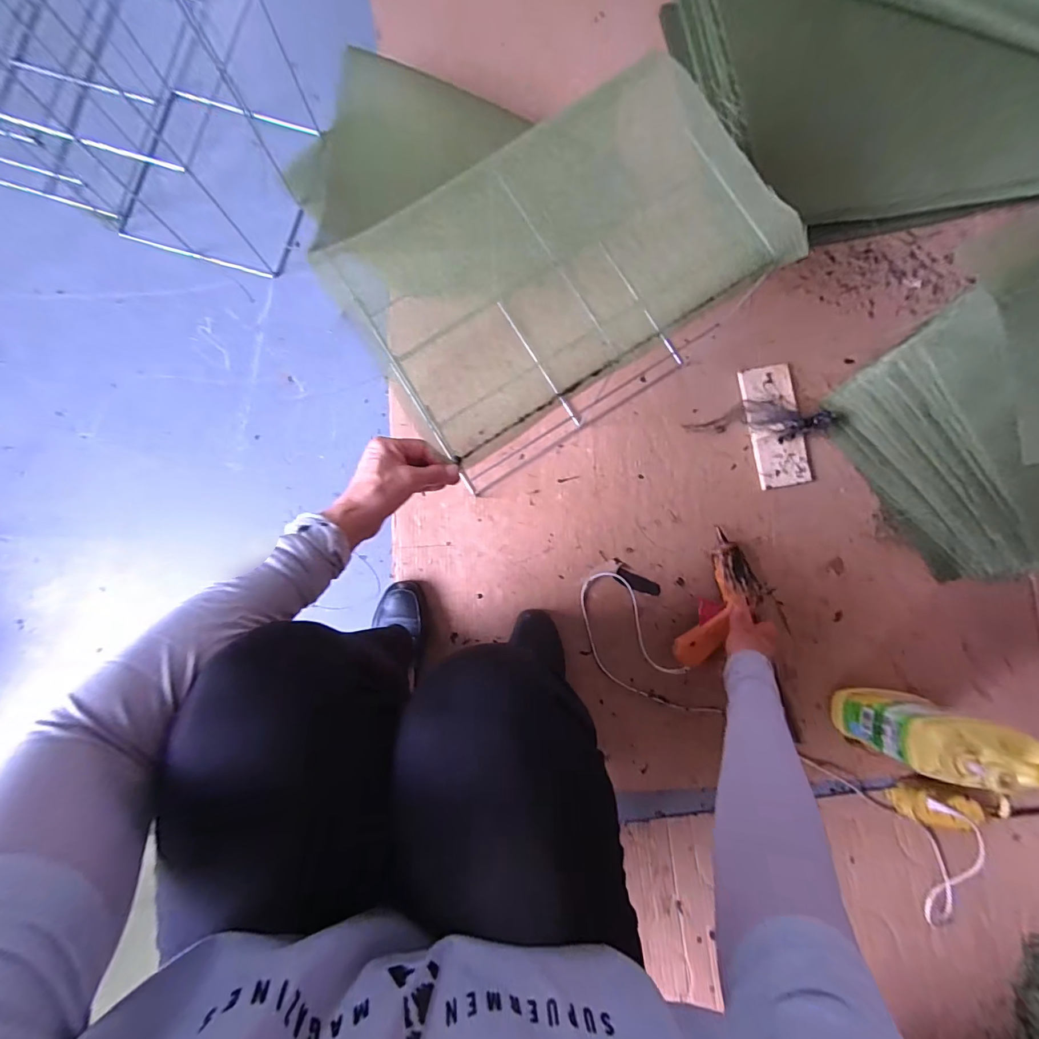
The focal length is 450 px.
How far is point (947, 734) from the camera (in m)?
0.556
